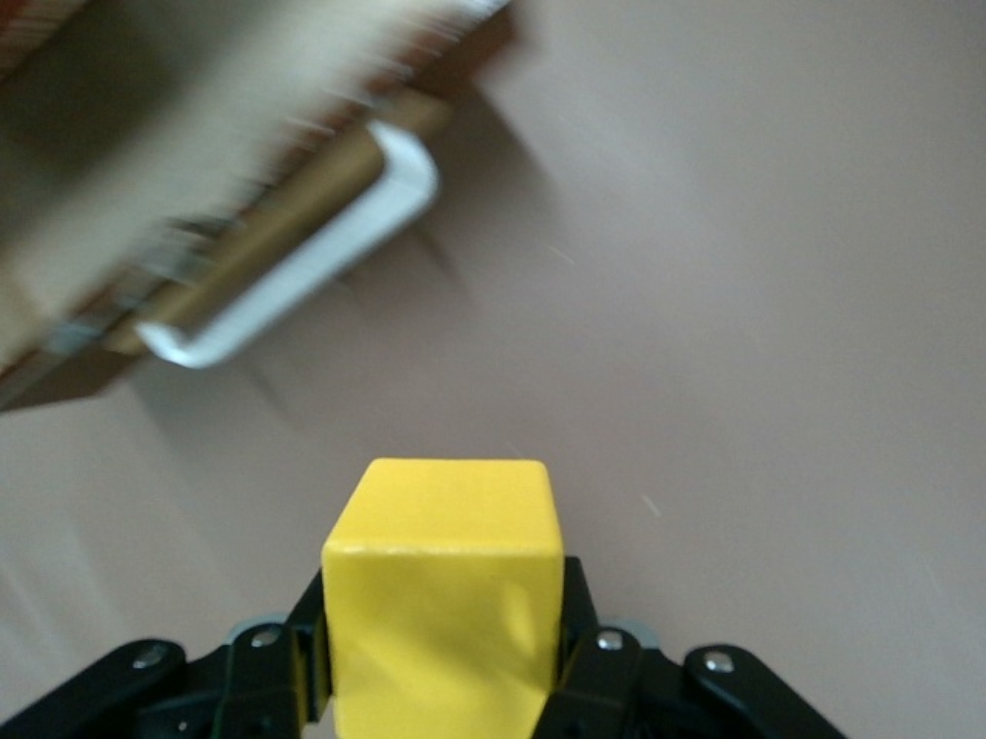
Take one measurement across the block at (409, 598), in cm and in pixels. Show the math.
Actual size ≈ 4.9 cm
Endpoints: (325, 598), (561, 598)
Apparent size = 561 − 325 = 236 px
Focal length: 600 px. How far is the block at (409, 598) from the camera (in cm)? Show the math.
Distance from the camera = focal length × actual size ÷ apparent size = 600 × 4.9 ÷ 236 = 12.5 cm
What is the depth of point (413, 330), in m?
0.43
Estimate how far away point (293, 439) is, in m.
0.45
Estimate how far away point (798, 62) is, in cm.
38.6
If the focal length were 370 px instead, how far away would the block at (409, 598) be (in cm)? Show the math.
Distance from the camera = focal length × actual size ÷ apparent size = 370 × 4.9 ÷ 236 = 7.7 cm
